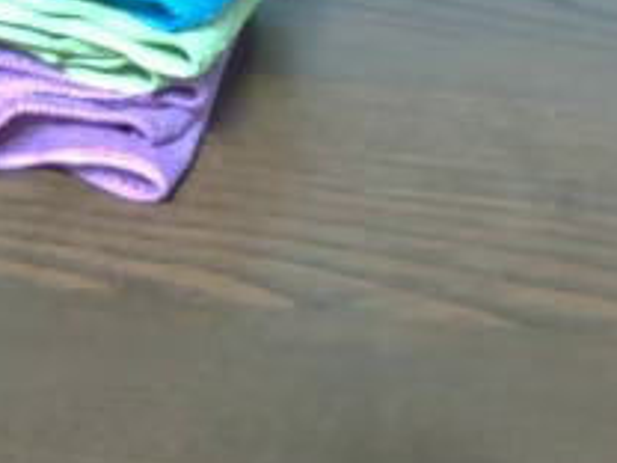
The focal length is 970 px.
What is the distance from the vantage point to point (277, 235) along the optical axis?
34.7 cm

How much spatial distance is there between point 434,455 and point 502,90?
0.203m

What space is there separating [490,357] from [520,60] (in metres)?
0.188

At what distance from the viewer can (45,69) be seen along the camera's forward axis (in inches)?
14.02

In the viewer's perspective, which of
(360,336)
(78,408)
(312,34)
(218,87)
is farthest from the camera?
(312,34)

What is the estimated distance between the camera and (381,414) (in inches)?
11.21

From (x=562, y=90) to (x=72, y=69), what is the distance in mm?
207

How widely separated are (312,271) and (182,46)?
3.56 inches

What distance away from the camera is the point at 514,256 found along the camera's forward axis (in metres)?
0.340

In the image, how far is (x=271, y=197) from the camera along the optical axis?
36.4 cm

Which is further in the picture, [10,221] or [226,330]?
[10,221]

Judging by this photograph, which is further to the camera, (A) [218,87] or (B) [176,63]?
(A) [218,87]

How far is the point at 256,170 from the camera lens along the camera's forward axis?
37.7cm

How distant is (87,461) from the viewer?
271mm

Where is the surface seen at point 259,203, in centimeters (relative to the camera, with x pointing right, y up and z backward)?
(-1.7, 1.0, -36.2)

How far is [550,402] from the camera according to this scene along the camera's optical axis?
0.945ft

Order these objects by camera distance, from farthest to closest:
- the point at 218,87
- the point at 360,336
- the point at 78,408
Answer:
the point at 218,87 → the point at 360,336 → the point at 78,408

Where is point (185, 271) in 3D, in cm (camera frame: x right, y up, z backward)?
(-4.1, -1.4, -33.3)

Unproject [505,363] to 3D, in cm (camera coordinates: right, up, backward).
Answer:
(6.3, -4.2, -30.0)

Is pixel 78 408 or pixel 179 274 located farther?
pixel 179 274

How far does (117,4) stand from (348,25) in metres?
0.146

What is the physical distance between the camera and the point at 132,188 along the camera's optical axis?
359 mm

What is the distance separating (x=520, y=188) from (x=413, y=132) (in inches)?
2.07
